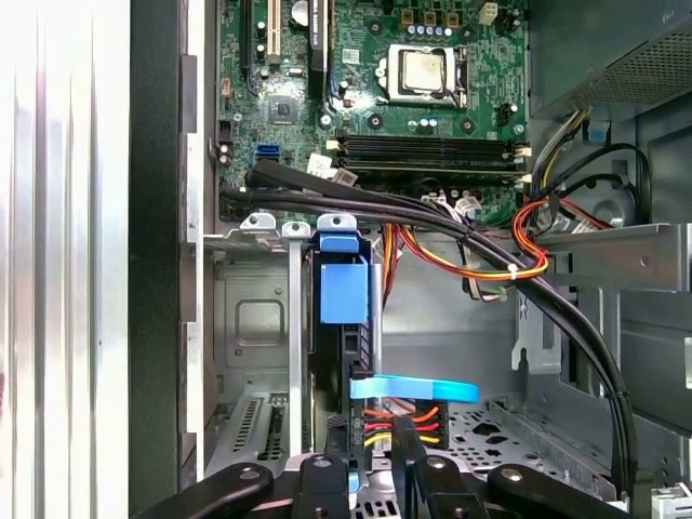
Q: Which is at less depth: the blue-railed silver-grey disk at (344, 314) or the spot at (95, 196)?
A: the blue-railed silver-grey disk at (344, 314)
Q: How far does the spot at (94, 196) lie from the point of view of this shot?
A: about 12.9 inches
Q: depth from camera for the spot at (315, 197)
A: about 10.3 inches
Q: I'd like to know the distance between the blue-railed silver-grey disk at (344, 314) and the spot at (95, 196).
A: about 9.9 inches
Q: Of the two, the spot at (314, 344) and the spot at (384, 71), which one is farther back?
A: the spot at (384, 71)
